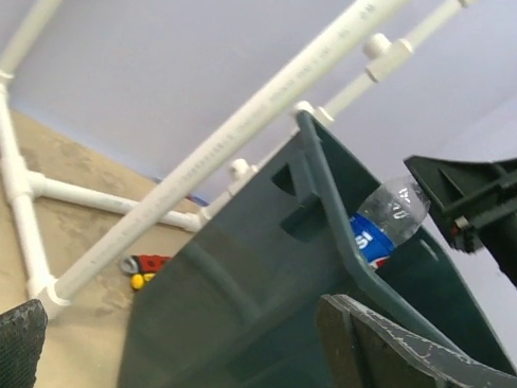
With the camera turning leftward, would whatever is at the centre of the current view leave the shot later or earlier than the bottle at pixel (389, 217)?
later

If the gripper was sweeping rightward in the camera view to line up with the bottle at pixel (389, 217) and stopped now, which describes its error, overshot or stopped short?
stopped short

